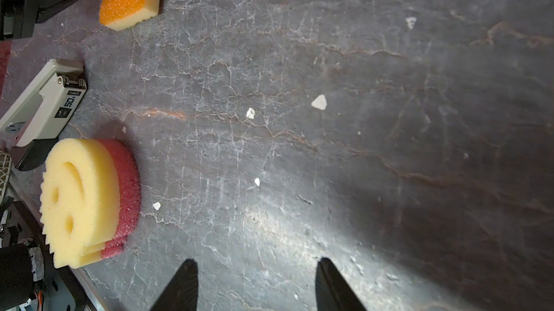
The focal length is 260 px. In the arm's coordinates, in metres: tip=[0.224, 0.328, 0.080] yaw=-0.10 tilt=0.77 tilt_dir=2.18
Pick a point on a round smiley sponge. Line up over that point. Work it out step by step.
Round smiley sponge: at (91, 187)
Where the gripper would land: (315, 231)
Gap right in the image ≈ -0.168 m
Gap up in the image ≈ 0.016 m
Image right, in the arm's axes = (cos(yaw), sin(yaw)) = (cos(-0.10), sin(-0.10)) = (0.995, -0.100)
Image up, in the arm's axes = (-sin(yaw), cos(yaw)) = (0.100, 0.995)
Move = gap right × image right + gap up × image up = -0.168 × (0.995, -0.100) + 0.016 × (0.100, 0.995) = (-0.166, 0.033) m
Goal = tip + move = (0.224, 0.328) + (-0.166, 0.033) = (0.058, 0.361) m
Length of the move = √((-0.166)² + 0.033²) = 0.169 m
Lined up to begin with (within 0.02 m)? 0.169 ≥ 0.02, so no
